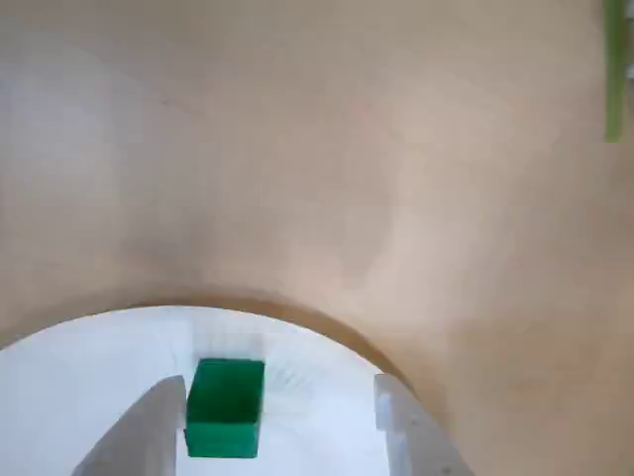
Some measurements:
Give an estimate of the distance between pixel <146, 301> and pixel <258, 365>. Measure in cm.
4.4 cm.
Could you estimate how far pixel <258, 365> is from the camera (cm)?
12.2 cm.
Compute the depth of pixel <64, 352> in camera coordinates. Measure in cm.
11.4 cm.
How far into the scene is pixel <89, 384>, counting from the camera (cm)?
12.0 cm.
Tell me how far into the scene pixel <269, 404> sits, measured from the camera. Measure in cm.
13.2 cm.
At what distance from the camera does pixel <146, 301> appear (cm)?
11.4 cm.
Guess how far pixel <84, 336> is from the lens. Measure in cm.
11.2 cm.
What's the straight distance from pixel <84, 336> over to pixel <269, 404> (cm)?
6.9 cm.
